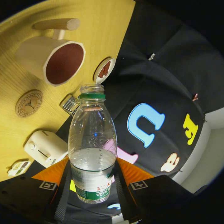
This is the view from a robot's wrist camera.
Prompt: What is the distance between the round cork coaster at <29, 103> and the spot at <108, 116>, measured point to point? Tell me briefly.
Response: The distance is about 24.1 cm.

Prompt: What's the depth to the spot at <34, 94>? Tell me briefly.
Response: It's roughly 21.5 cm from the lens.

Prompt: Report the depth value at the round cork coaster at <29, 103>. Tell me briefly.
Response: I'd say 20.8 cm.

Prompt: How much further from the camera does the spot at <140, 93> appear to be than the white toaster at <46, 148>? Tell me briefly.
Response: Depth difference is 53.1 cm.

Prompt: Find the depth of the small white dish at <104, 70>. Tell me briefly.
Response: It's about 56.8 cm away.

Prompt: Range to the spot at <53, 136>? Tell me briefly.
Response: Roughly 34.9 cm from the viewpoint.

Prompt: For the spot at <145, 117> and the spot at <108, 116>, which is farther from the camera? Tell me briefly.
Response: The spot at <145, 117> sits farther back.

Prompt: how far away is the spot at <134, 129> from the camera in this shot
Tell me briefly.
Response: Approximately 70.9 cm.

